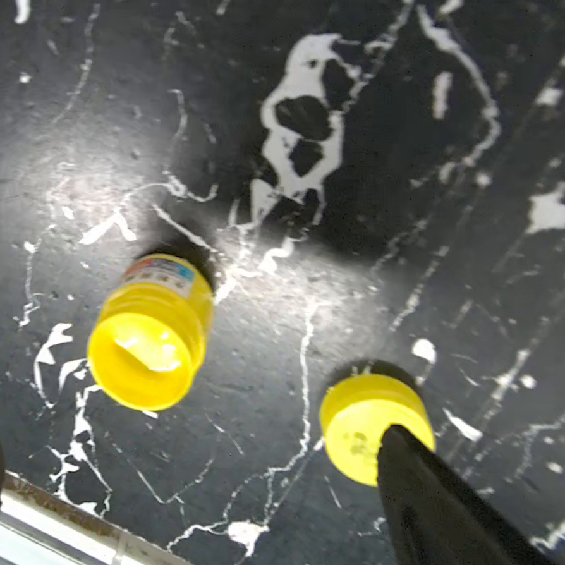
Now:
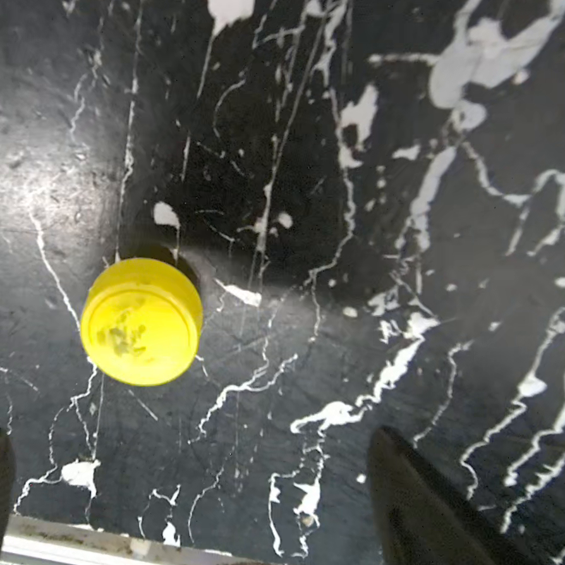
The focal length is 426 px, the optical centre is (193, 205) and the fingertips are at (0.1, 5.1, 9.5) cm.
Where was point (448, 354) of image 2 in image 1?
out of view
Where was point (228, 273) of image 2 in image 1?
[459, 408]
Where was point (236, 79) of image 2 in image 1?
[531, 269]
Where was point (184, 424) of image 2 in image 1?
[362, 518]
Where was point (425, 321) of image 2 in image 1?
out of view
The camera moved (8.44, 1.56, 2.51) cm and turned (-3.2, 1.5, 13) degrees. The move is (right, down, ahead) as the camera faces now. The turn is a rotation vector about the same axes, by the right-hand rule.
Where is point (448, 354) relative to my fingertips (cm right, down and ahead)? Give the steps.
In image 1: out of view, so can't triangulate
Depth by eye ~ 12.3 cm
Right of the camera ~ 7.4 cm
Down from the camera ~ 4.0 cm
From the fingertips = (right, down, depth) - fingertips = (7.4, 4.0, 12.3) - (0.1, 5.1, 9.5) = (7.3, -1.1, 2.8) cm
Would the fingertips close on that exact spot? no
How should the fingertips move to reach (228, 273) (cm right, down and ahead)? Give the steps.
In image 1: (459, 408)
Lens distortion: small
Corrected for the turn = (459, 408) rotated by (3.2, -1.5, -13) degrees = (473, 316)
Disparity in x = 473 - 228 = 245 px
Pixels from centre = 473 - 193 = 280 px
Depth = (focal length * move right - pixels from centre * move ahead) / disparity = (426 * 8.44 - 280 * 2.51) / 245 = (3595.44 - 702.8) / 245 = 2892.64 / 245 = 11.8 cm
Right of the camera ~ 1.0 cm
Down from the camera ~ 1.7 cm
From the fingertips = (right, down, depth) - fingertips = (1.0, 1.7, 11.8) - (0.1, 5.1, 9.5) = (0.9, -3.4, 2.3) cm
Would the fingertips close on that exact spot? no
